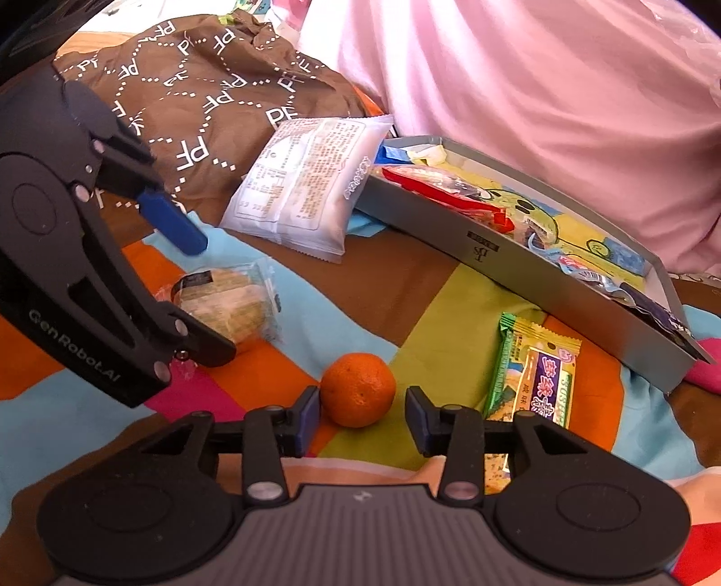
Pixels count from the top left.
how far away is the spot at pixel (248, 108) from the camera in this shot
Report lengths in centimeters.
about 26.1 centimeters
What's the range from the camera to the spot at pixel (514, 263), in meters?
about 0.199 meters
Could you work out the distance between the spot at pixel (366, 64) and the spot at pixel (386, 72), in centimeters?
about 5.4 centimeters
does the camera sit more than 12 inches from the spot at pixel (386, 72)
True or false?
true
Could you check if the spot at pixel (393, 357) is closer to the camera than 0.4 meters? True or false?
true
